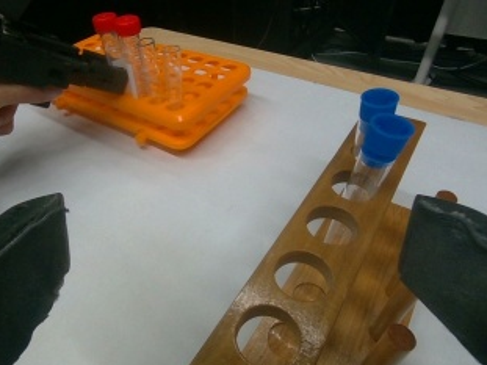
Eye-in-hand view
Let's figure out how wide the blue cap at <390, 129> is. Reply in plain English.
The blue cap at <390, 129> measures 1.4 cm across.
